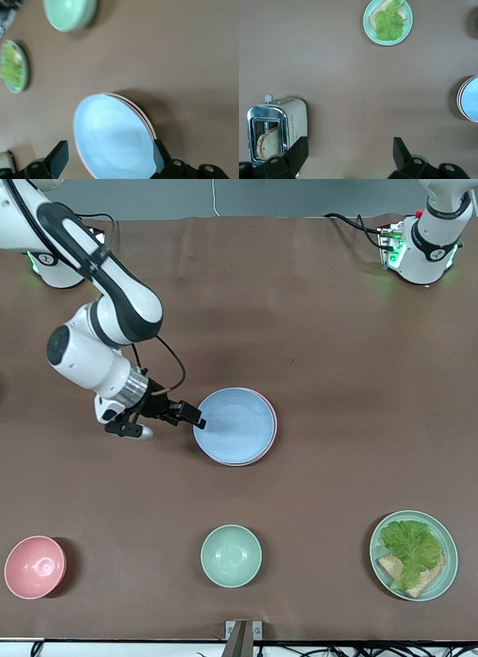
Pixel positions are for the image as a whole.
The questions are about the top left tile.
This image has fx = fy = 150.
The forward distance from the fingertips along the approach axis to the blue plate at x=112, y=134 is 125 mm.
